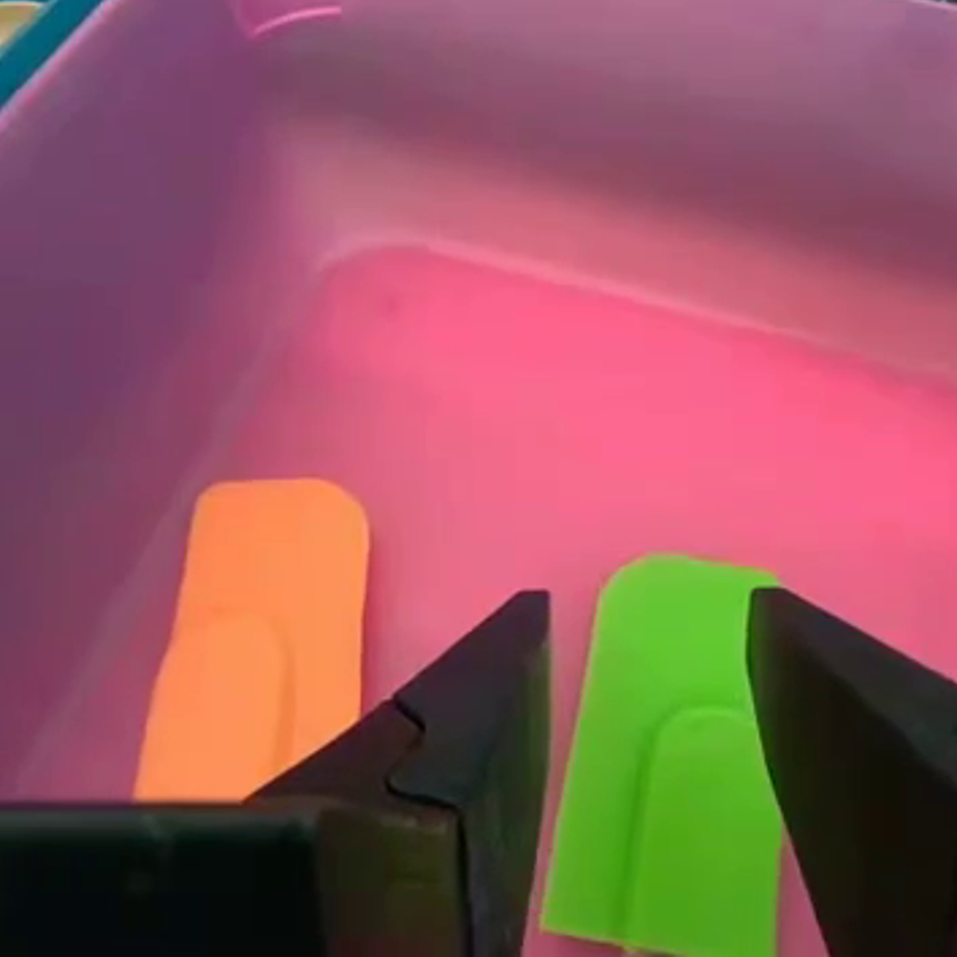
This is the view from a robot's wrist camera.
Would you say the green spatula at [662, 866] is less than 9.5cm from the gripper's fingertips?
yep

